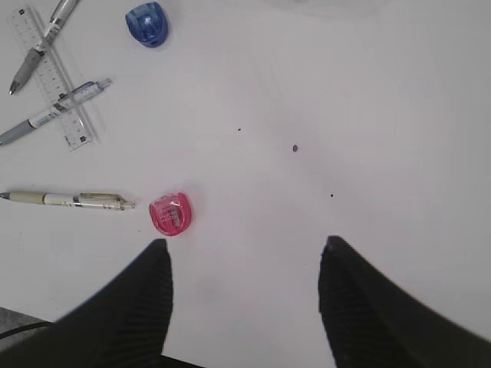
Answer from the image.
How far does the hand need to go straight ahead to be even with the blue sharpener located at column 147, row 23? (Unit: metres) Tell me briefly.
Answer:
The blue sharpener located at column 147, row 23: 0.30m.
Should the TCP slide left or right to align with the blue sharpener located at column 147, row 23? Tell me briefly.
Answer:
From what I can see, left.
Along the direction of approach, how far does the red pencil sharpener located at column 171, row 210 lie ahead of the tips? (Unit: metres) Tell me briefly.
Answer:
0.22m in the pointing direction.
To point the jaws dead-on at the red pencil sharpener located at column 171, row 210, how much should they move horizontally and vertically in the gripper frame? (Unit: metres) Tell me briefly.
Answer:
The gripper should go 0.07m to the left and 0.12m down.
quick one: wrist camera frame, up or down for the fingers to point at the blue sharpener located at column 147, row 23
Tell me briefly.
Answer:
Should be up.
